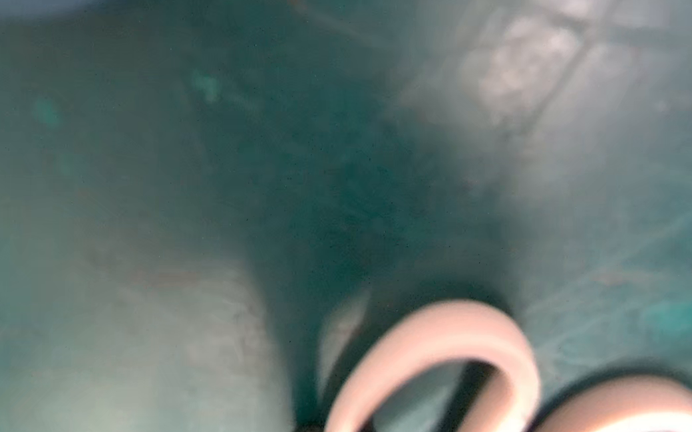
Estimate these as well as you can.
- Order the point at (x=664, y=398) and the point at (x=291, y=179) by distance to the camera: which is closest?
= point at (x=291, y=179)
- Order the point at (x=348, y=365) and the point at (x=23, y=120) by distance to the camera: which is closest?
= point at (x=23, y=120)
- Order the point at (x=627, y=425) and the point at (x=199, y=232) by distance to the camera: which is closest?
= point at (x=199, y=232)
- Let me know the depth of the point at (x=161, y=303). (Unit: cm)
= 7.5
